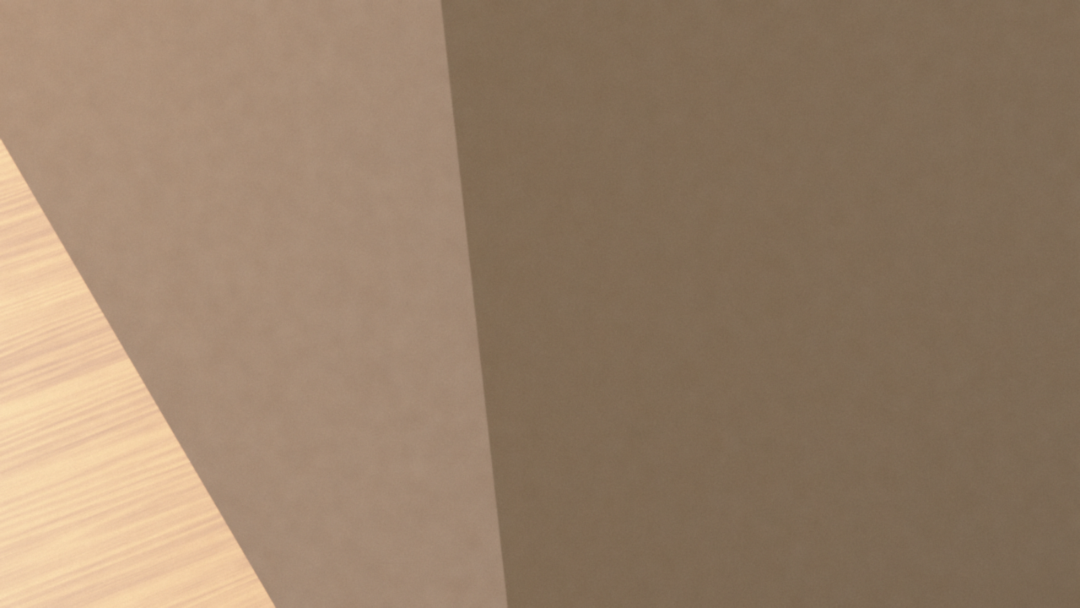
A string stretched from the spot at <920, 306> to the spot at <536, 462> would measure 5 centimetres.
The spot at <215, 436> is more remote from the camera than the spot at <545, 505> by 15 centimetres.
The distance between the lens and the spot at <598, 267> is 32 centimetres.
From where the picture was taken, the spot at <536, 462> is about 33 centimetres away.
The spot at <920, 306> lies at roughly 35 centimetres from the camera.
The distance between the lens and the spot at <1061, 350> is 36 centimetres.
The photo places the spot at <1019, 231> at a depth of 35 centimetres.
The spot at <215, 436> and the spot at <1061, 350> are 18 centimetres apart.
